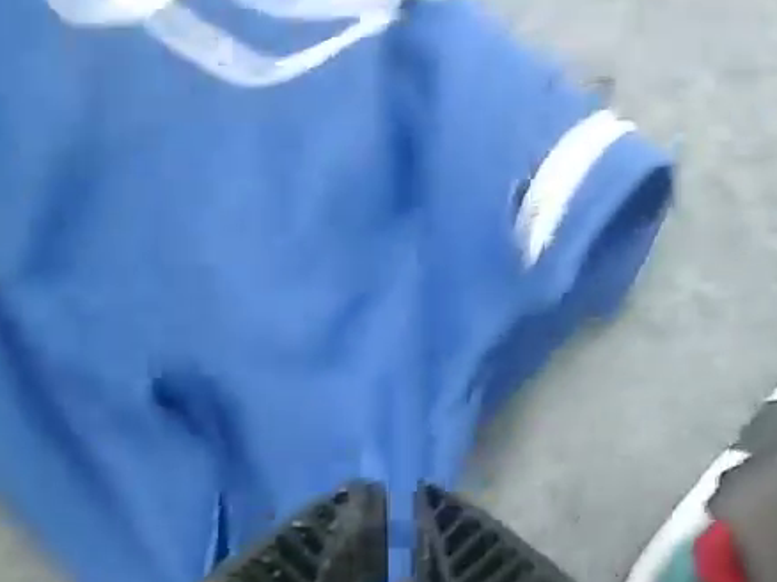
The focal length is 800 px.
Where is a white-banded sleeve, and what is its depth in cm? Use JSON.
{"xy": [579, 176], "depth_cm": 22.8}
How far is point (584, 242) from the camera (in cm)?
22.5
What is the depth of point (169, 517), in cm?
23.7
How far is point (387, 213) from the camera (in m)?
0.243
